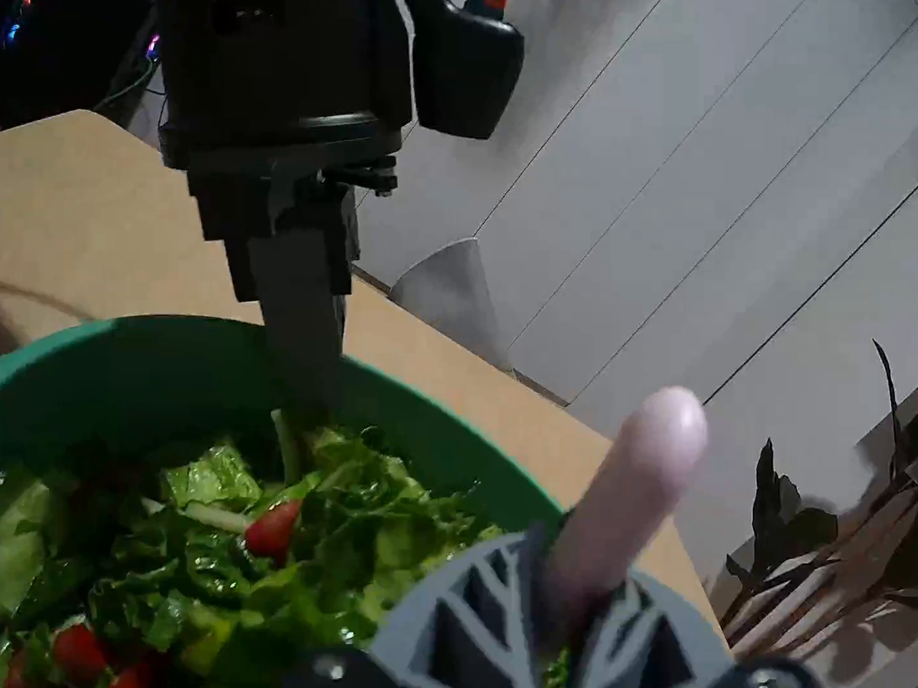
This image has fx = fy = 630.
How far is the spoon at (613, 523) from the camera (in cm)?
10.0
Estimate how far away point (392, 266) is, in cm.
238.1
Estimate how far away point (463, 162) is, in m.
2.226
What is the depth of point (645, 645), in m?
0.088
